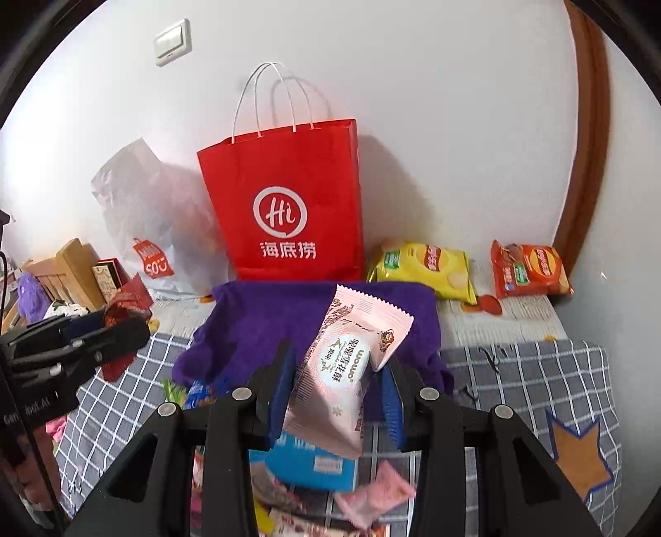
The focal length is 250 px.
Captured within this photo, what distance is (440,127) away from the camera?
13.35 inches

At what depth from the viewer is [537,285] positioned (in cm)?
37.1

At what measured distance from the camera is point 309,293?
41.5 cm

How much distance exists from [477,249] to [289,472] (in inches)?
19.96

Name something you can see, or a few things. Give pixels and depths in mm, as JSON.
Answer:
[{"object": "grey checked cloth", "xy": [525, 380], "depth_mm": 262}, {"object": "pink snack packet", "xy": [347, 368], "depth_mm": 93}, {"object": "orange chip bag", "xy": [529, 269], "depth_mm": 386}, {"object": "blue packet", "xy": [306, 459], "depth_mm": 188}, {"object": "yellow chip bag", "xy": [426, 269], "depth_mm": 410}]

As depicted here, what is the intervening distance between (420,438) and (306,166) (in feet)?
1.032

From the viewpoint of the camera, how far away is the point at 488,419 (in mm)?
64

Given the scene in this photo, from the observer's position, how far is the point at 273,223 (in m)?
0.371

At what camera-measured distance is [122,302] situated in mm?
114

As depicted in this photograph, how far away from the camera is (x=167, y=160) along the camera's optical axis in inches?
15.93

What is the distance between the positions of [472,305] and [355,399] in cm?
37.9

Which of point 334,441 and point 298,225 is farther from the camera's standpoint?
point 298,225

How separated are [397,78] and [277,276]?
1.281ft

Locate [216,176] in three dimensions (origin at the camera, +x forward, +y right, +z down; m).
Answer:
(0.324, -0.175, -0.153)

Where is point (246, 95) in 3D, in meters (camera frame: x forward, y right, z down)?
(0.327, -0.150, -0.311)

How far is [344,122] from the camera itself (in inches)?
13.53

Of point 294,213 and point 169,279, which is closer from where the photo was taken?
point 294,213

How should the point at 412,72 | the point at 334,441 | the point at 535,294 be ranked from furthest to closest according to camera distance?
the point at 535,294, the point at 412,72, the point at 334,441
